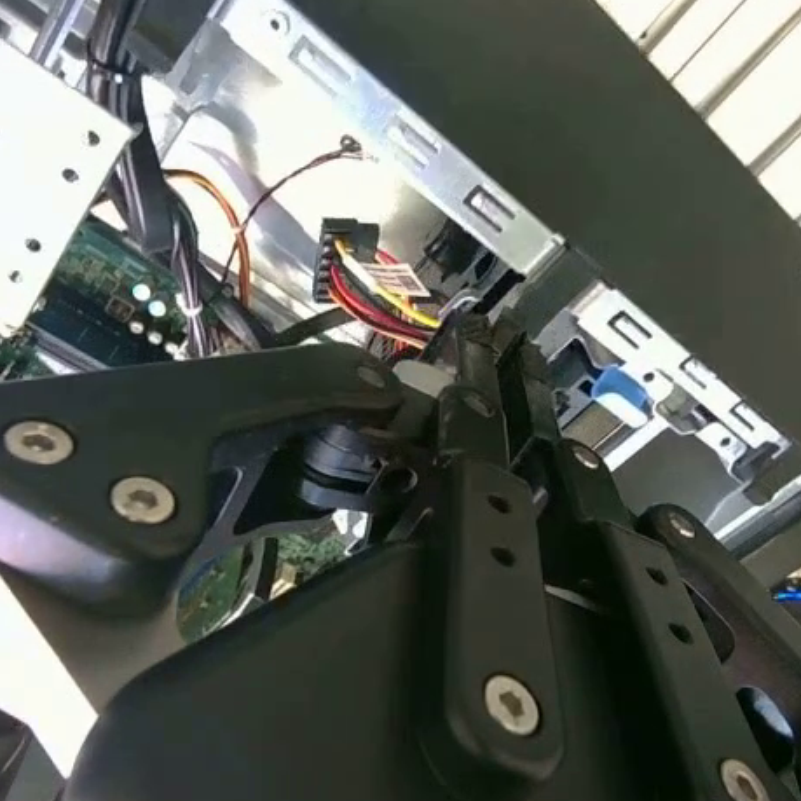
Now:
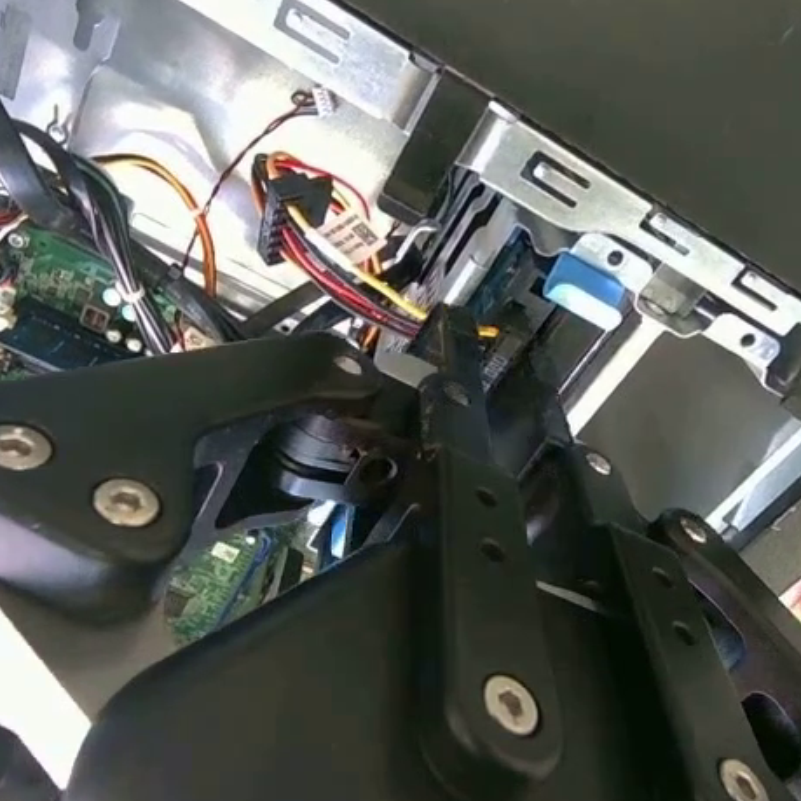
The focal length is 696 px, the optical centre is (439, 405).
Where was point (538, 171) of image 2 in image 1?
[619, 323]
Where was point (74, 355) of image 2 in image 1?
[97, 341]
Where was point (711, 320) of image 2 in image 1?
[703, 424]
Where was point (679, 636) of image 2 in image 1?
on the gripper
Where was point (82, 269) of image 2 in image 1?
[115, 262]
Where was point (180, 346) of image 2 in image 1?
[219, 353]
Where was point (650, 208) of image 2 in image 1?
[687, 356]
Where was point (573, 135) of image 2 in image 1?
[652, 308]
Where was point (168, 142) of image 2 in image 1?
[214, 157]
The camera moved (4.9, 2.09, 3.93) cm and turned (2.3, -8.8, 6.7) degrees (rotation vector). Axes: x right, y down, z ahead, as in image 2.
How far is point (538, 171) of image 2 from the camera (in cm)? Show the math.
In image 1: (619, 323)
Lens distortion: small
Without the rotation = (619, 323) rotated by (-2.3, 8.8, -6.7) degrees = (727, 320)
Disparity in x = 727 − 538 = 189 px
Pixels from centre = 727 − 439 = 288 px
Depth = (focal length × move right − pixels from centre × move ahead) / disparity = (696 × 4.9 − 288 × 3.93) / 189 = (3410.4 − 1131.84) / 189 = 2278.56 / 189 = 12.1 cm
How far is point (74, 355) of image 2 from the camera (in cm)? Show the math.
In image 1: (97, 341)
Lens distortion: small
Without the rotation = (97, 341) rotated by (-2.3, 8.8, -6.7) degrees = (218, 404)
Disparity in x = 218 − 74 = 144 px
Pixels from centre = 218 − 439 = -221 px
Depth = (focal length × move right − pixels from centre × move ahead) / disparity = (696 × 4.9 − (-221) × 3.93) / 144 = (3410.4 − (-868.53)) / 144 = 4278.93 / 144 = 29.7 cm
